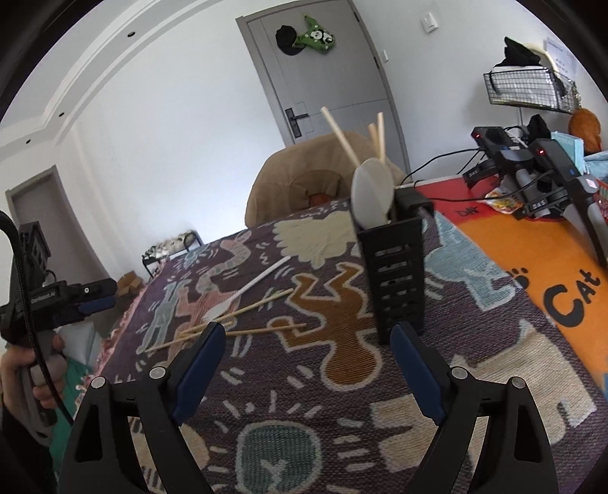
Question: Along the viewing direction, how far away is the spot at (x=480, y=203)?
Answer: 35.3 cm

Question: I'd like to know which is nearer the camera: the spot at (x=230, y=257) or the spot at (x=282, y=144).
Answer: the spot at (x=230, y=257)

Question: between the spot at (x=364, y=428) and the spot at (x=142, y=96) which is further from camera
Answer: the spot at (x=142, y=96)

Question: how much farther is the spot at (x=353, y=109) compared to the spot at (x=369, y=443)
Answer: 127.4 cm

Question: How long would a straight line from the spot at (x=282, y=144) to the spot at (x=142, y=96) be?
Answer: 135.9 cm

